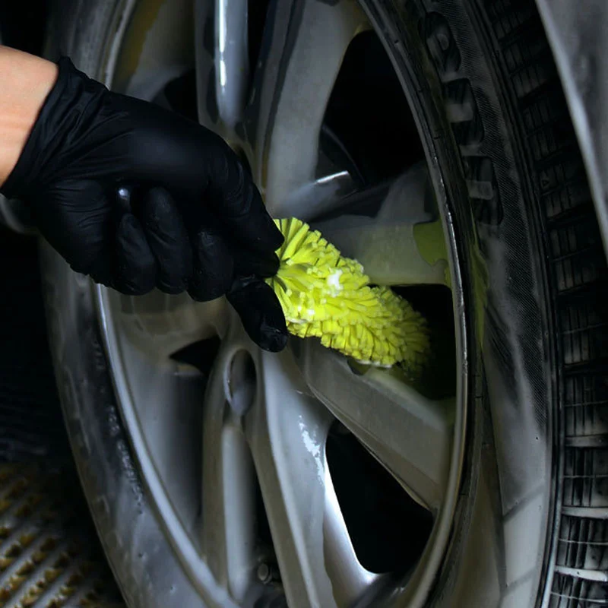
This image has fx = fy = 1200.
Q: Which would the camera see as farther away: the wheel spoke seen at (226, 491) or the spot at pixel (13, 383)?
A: the spot at pixel (13, 383)
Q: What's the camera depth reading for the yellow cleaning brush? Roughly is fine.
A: around 784 millimeters
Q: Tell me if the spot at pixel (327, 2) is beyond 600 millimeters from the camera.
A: yes
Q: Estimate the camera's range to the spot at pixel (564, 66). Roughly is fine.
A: around 582 millimeters
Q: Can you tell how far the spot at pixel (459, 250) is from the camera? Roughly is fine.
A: around 667 millimeters
